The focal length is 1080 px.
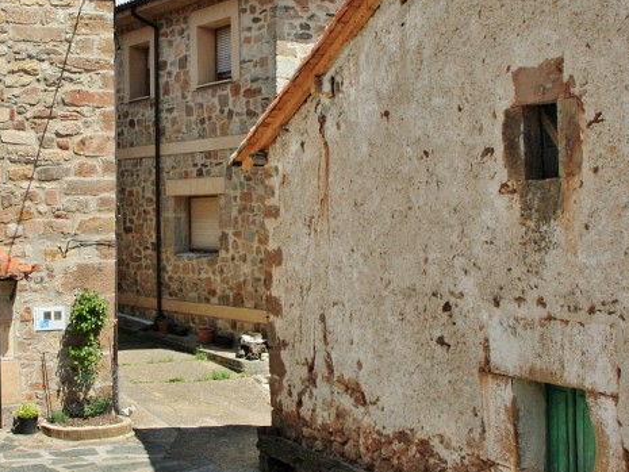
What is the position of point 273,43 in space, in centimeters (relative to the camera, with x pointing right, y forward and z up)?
(-62, 1648, 294)

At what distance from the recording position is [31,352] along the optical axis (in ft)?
42.1

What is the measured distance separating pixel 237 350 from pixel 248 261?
1.43 m

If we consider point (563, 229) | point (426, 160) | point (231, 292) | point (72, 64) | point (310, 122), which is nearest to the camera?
point (563, 229)

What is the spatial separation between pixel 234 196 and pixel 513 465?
10665mm

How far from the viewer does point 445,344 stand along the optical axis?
827 cm

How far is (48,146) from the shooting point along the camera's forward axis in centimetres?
1280

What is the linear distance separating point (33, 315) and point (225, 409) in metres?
2.88

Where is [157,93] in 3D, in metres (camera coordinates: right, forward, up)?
(-2.80, 19.17, 2.53)

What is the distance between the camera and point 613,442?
672 cm

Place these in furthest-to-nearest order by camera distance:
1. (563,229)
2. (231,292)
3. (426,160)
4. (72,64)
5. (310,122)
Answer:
(231,292) → (72,64) → (310,122) → (426,160) → (563,229)

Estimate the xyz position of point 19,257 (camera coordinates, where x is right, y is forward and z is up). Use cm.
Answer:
(-348, 1268, -26)

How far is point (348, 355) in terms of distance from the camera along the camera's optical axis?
9.53 metres

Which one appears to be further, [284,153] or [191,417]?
[191,417]

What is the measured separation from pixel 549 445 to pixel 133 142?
45.5 feet

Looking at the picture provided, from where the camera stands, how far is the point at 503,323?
25.0 ft

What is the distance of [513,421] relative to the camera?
297 inches

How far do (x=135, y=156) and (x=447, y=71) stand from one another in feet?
41.5

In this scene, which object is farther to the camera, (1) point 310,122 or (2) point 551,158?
(1) point 310,122

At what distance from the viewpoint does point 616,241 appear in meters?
6.61

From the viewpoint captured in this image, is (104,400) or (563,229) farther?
(104,400)

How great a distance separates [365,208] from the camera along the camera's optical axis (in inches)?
361

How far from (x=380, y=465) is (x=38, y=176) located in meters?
5.87
